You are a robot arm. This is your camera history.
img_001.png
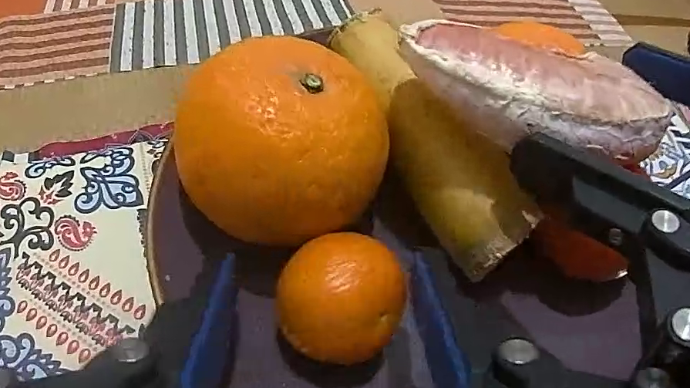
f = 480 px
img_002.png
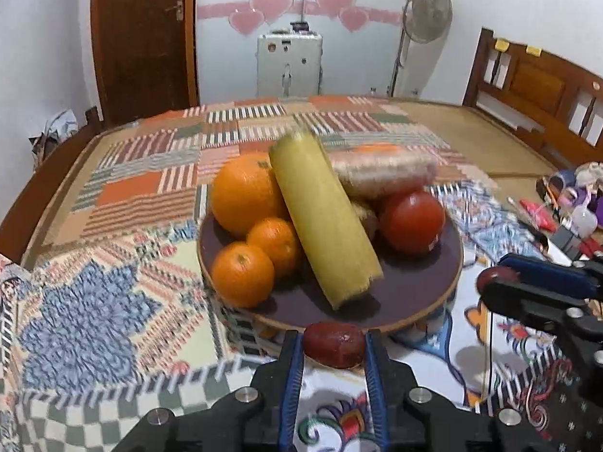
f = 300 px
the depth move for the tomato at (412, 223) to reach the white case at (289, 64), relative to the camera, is farther
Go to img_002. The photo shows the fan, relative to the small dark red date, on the right.
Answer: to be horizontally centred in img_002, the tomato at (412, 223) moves left.
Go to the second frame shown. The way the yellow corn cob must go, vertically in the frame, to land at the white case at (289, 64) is up.
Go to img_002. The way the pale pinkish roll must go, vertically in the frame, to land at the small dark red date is down.
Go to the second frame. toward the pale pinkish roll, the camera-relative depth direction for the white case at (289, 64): closer
